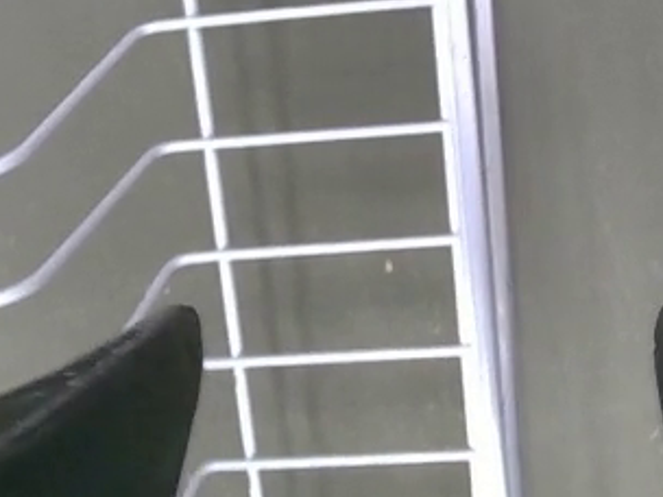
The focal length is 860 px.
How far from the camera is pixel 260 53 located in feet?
0.791

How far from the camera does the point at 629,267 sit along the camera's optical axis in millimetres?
231

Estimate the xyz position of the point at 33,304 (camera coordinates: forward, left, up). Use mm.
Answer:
(274, 89, -16)

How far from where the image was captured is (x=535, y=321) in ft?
0.788

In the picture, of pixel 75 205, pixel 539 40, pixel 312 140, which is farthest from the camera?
pixel 75 205

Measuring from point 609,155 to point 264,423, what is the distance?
13.0cm

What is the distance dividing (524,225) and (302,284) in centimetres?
6.7

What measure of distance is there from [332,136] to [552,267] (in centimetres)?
7.2

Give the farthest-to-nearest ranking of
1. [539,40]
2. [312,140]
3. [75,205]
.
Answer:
[75,205] → [312,140] → [539,40]

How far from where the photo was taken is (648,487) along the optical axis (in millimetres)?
244

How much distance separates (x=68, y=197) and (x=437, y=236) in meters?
0.110

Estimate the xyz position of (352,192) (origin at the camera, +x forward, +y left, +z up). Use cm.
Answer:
(24.4, -0.6, 1.6)

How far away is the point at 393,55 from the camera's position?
0.763 ft

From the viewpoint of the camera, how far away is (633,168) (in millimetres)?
224

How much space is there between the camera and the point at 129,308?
268 mm

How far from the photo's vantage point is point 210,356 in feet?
0.868

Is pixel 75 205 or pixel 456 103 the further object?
pixel 75 205

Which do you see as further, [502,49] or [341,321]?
[341,321]

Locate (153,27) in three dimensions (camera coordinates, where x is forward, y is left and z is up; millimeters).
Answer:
(247, 49, 63)

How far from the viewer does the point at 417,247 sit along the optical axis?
0.243m

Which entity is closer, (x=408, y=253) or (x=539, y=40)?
(x=539, y=40)
